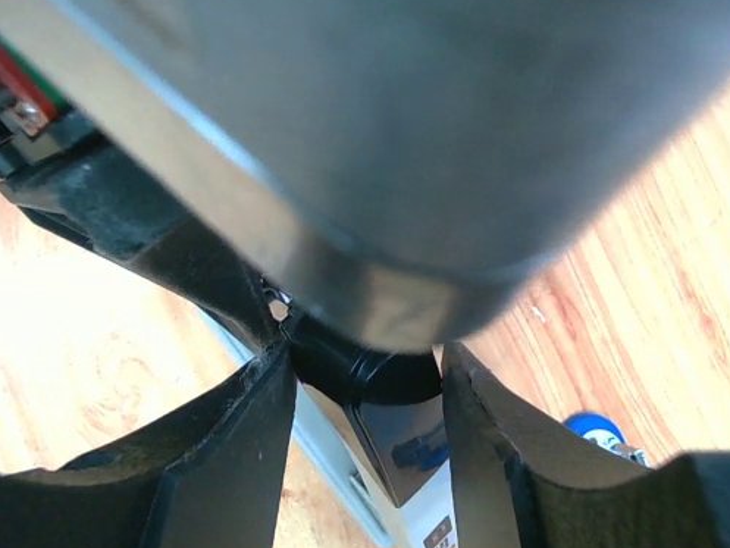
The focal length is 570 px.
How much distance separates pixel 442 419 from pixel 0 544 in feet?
0.360

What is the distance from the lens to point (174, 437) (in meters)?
0.086

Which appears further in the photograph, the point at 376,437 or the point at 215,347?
the point at 215,347

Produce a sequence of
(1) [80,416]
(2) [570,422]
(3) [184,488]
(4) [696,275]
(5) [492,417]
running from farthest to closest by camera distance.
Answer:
(4) [696,275], (2) [570,422], (1) [80,416], (5) [492,417], (3) [184,488]

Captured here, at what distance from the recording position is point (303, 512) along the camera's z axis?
0.246 metres

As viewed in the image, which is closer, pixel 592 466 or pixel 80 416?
pixel 592 466

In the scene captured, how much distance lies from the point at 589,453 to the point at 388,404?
0.058 m

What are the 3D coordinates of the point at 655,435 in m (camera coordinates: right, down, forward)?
(0.149, 0.083, 0.283)

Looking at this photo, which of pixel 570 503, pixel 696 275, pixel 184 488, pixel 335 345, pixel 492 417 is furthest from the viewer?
pixel 696 275

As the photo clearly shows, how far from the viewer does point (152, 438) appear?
0.086 meters

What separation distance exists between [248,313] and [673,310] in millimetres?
252

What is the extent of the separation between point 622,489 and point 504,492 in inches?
1.15

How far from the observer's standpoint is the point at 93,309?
24.2cm

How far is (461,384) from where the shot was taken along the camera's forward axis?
0.113 metres

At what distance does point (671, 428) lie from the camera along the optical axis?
0.937 feet

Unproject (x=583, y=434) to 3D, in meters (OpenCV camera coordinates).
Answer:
(0.105, 0.076, 0.266)

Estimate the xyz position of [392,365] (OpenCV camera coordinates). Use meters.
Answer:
(0.006, 0.020, 0.126)

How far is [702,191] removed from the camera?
1.011 feet

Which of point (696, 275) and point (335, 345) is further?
point (696, 275)

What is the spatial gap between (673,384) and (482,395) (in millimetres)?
235

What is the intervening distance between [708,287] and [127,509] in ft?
1.066

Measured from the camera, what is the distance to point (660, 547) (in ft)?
0.118

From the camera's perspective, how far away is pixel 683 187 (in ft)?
1.005
